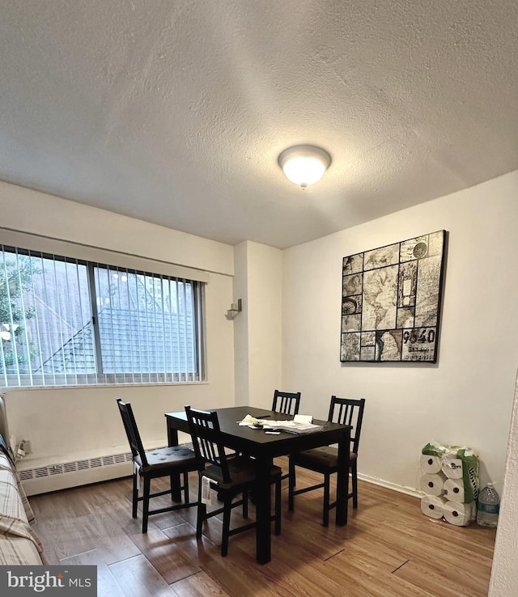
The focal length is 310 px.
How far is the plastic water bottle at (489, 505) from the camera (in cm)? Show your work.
Endpoints: (490, 482), (486, 527)
Physical size ≈ 31.5 cm
Size in pixels = √((490 − 486)² + (527 − 482)²) = 45 px
Distance from the camera = focal length × physical size ÷ size in pixels = 310 × 31.5 ÷ 45 = 217.0 cm
